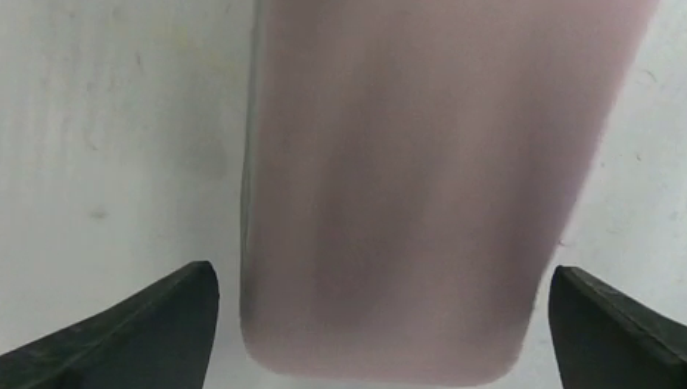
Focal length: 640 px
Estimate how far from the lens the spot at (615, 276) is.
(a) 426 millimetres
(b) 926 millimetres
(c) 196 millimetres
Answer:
c
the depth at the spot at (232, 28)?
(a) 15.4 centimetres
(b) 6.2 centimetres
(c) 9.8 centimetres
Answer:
a
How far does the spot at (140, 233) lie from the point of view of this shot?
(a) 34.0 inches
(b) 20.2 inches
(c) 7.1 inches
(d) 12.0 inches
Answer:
c
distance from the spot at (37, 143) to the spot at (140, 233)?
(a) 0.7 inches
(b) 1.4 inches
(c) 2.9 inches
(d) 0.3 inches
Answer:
b
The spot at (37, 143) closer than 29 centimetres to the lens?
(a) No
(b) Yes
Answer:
b
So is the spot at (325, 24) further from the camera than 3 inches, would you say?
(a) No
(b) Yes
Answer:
b
